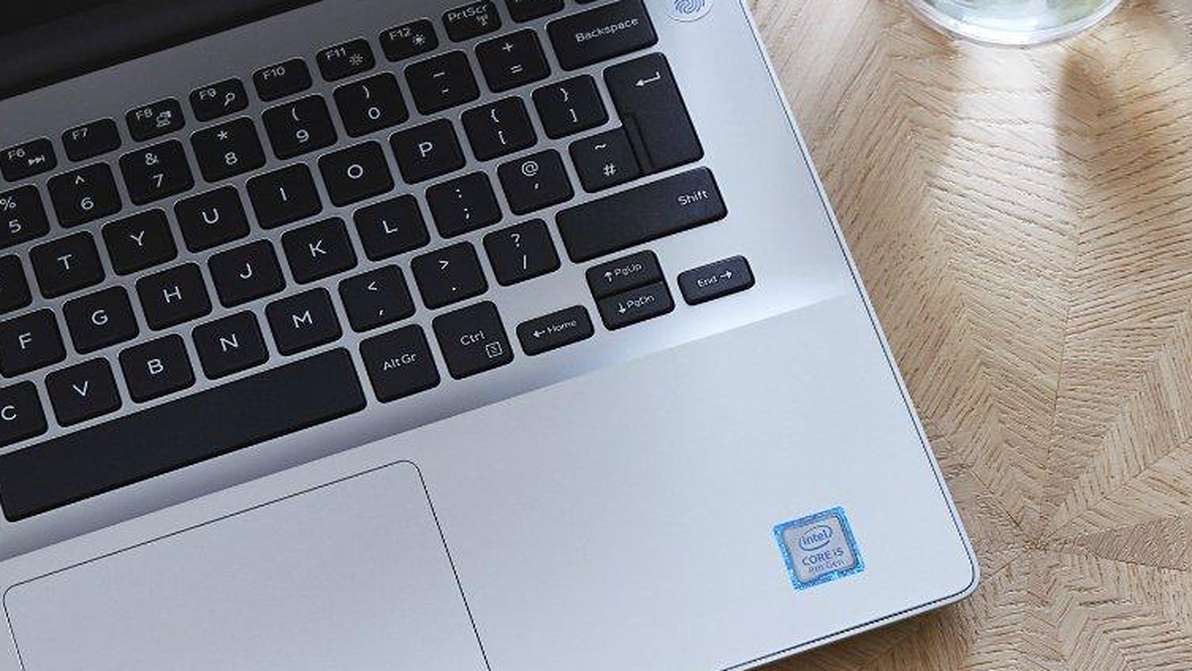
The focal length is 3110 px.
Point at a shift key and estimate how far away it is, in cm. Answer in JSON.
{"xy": [641, 216], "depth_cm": 74.3}
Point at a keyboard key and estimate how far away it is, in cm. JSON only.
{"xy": [178, 432], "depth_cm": 72.7}
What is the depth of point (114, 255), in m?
0.74
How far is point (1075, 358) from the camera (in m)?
0.76
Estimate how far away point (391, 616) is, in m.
0.71
